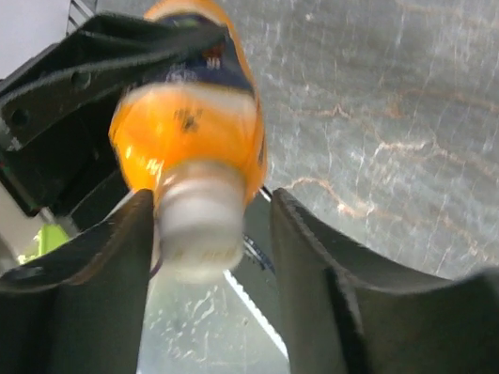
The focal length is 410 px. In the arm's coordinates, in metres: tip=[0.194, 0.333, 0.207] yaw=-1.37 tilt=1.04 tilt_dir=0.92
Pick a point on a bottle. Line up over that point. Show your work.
Bottle: at (187, 136)
Where the gripper would land: (252, 185)
Error right in the image ~ -0.009 m
Error up in the image ~ 0.021 m
Image right, in the arm's axes = (cos(yaw), sin(yaw)) = (cos(-1.37), sin(-1.37)) = (0.199, -0.980)
Image up, in the arm's axes = (-sin(yaw), cos(yaw)) = (0.980, 0.199)
Move = error right * image right + error up * image up = -0.009 * (0.199, -0.980) + 0.021 * (0.980, 0.199) = (0.019, 0.013) m
New position = tip + move = (0.194, 0.333) + (0.019, 0.013) = (0.213, 0.346) m
Distance to move = sqrt(0.019**2 + 0.013**2) = 0.023 m
Lined up already (within 0.02 m)? 0.023 >= 0.02, so no
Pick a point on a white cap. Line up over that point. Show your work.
White cap: at (200, 204)
Where the gripper would land: (252, 185)
Error right in the image ~ 0.011 m (as if seen from straight overhead; perspective puts the point's pixel left of the landing spot)
Error up in the image ~ 0.002 m
Image right, in the arm's axes = (cos(yaw), sin(yaw)) = (cos(-1.37), sin(-1.37)) = (0.199, -0.980)
Image up, in the arm's axes = (-sin(yaw), cos(yaw)) = (0.980, 0.199)
Move = error right * image right + error up * image up = 0.011 * (0.199, -0.980) + 0.002 * (0.980, 0.199) = (0.004, -0.010) m
New position = tip + move = (0.194, 0.333) + (0.004, -0.010) = (0.198, 0.323) m
Distance to move = sqrt(0.004**2 + (-0.010)**2) = 0.011 m
Lined up already (within 0.02 m)? 0.011 < 0.02, so yes
